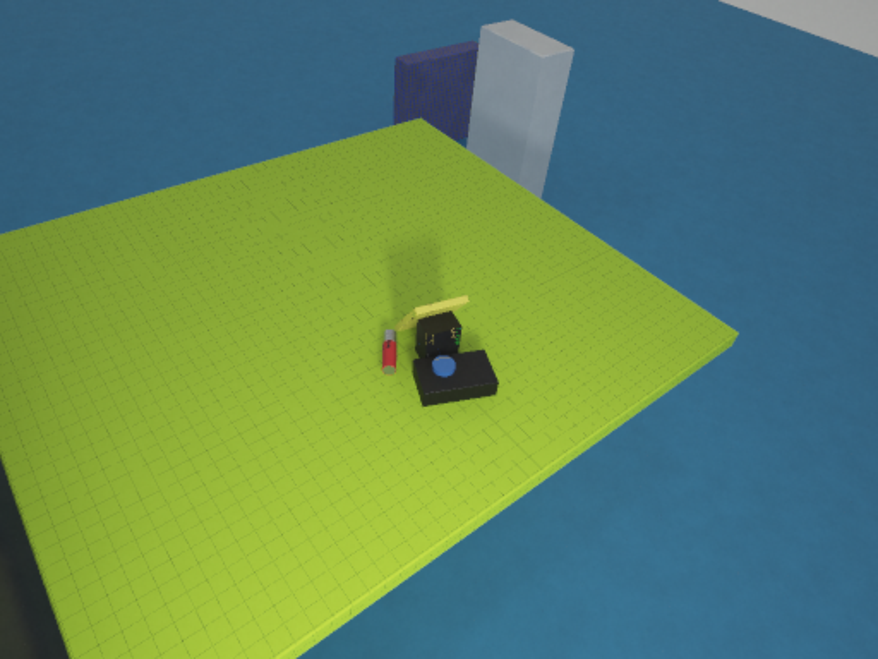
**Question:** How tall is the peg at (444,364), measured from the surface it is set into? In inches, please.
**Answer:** roughly 0.3 inches

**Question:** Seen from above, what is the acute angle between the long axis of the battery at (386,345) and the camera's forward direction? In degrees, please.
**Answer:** roughly 7 deg

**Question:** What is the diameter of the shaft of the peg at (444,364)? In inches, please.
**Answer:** roughly 1.1 inches

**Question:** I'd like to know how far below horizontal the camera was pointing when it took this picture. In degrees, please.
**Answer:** roughly 44 deg

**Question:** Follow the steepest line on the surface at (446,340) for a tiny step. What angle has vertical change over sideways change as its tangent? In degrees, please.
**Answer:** roughly 89 deg

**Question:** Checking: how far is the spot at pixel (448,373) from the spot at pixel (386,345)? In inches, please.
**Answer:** roughly 3.8 inches

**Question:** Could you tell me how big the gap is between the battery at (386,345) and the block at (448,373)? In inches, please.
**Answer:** roughly 0.8 inches

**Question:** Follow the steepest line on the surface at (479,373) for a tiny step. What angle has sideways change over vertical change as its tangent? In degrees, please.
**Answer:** roughly 90 deg

